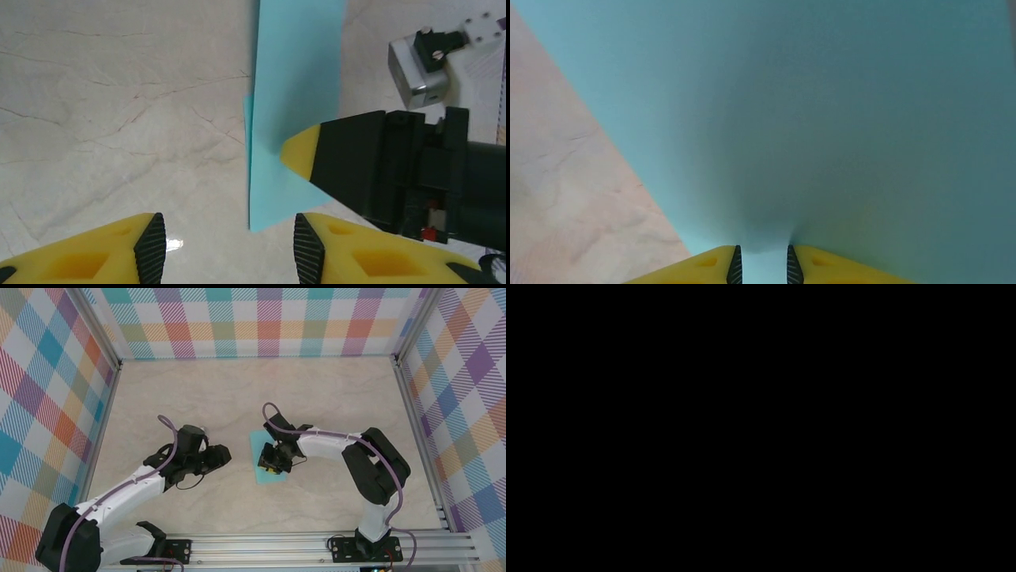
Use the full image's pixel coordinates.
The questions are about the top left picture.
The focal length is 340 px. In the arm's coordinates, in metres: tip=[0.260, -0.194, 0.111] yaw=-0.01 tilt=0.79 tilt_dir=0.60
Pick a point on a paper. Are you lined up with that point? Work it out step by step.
Paper: pixel (300, 41)
Spot straight below the gripper: (104, 169)
Gap right in the image ≈ 0.143 m
Gap up in the image ≈ 0.074 m
Image right, in the arm's axes = (cos(yaw), sin(yaw)) = (cos(-0.01), sin(-0.01)) = (1.000, -0.010)
Image up, in the arm's axes = (-sin(yaw), cos(yaw)) = (0.010, 1.000)
Move = gap right * image right + gap up * image up = 0.143 * (1.000, -0.010) + 0.074 * (0.010, 1.000) = (0.144, 0.073) m
Goal = tip + move = (0.260, -0.194) + (0.144, 0.073) = (0.404, -0.121) m
Length of the move = sqrt(0.144^2 + 0.073^2) = 0.161 m
Lined up (within 0.02 m)? 0.161 >= 0.02, so no
